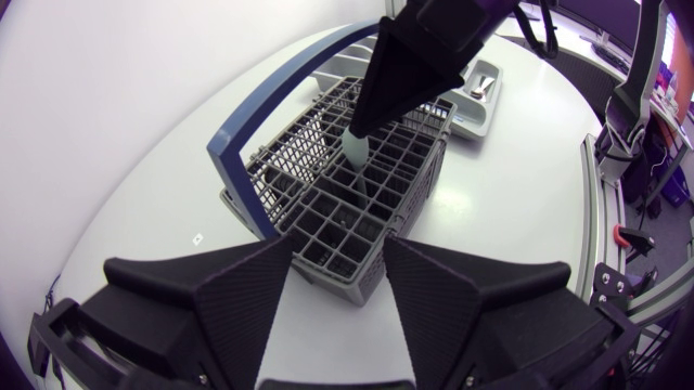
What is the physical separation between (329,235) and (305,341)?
14.4cm

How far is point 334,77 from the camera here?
42.4 centimetres

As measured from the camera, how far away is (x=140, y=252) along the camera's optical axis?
1.047 ft

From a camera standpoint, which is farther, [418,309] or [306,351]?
[306,351]

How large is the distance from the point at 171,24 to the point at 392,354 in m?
0.77

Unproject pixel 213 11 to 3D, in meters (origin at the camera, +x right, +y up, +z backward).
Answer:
(-0.339, 0.453, -0.498)

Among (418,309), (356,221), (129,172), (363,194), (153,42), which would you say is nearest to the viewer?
(418,309)

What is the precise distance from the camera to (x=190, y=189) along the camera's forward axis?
1.287ft

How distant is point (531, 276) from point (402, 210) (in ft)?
0.43

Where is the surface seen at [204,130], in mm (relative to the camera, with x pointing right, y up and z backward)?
(-304, 106, -501)

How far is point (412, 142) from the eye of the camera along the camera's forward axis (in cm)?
20.9

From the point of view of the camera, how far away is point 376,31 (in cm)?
16.8

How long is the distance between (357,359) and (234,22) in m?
0.80

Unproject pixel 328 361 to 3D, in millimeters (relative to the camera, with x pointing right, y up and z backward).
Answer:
(-9, -193, -204)

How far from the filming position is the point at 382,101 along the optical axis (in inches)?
5.04

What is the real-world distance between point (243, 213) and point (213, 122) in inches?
18.14

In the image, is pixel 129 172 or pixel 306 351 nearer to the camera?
pixel 306 351

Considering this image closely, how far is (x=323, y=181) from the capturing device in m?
0.20

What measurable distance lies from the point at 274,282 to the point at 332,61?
1.648 feet

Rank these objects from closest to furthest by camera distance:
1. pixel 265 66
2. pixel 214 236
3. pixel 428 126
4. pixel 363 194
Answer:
pixel 363 194
pixel 428 126
pixel 214 236
pixel 265 66

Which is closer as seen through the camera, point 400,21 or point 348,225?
point 400,21

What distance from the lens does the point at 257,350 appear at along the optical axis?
0.07 metres

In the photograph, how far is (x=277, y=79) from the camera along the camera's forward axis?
0.408 feet
